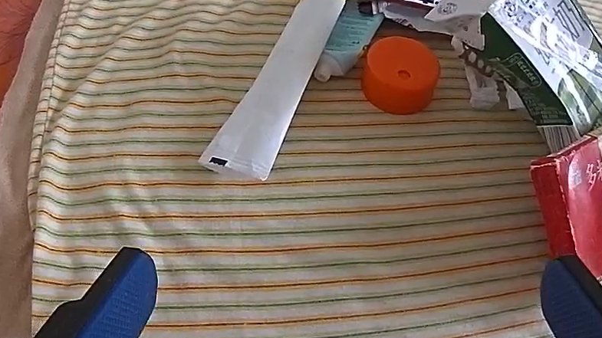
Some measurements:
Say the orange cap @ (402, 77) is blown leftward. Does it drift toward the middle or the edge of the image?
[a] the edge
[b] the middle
b

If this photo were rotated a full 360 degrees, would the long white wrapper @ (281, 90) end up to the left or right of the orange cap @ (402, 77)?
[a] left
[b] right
a

